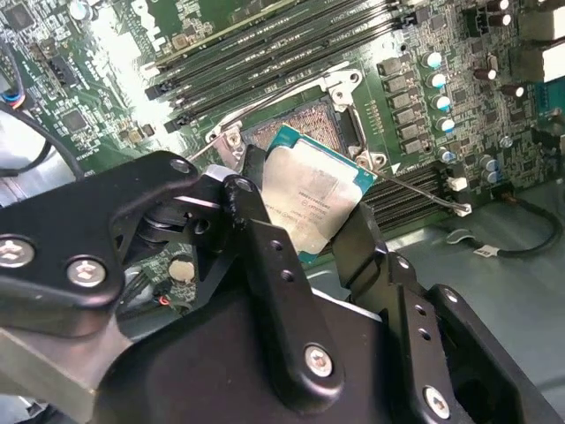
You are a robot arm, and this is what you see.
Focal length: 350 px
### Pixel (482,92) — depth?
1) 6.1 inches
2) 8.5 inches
2)

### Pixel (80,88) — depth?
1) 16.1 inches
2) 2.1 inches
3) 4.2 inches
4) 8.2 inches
4)

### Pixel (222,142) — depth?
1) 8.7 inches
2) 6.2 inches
1)

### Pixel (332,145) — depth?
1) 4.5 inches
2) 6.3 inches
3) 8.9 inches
3)

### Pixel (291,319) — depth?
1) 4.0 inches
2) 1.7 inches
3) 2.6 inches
3)

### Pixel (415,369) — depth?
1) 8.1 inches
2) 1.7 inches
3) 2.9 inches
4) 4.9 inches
3)

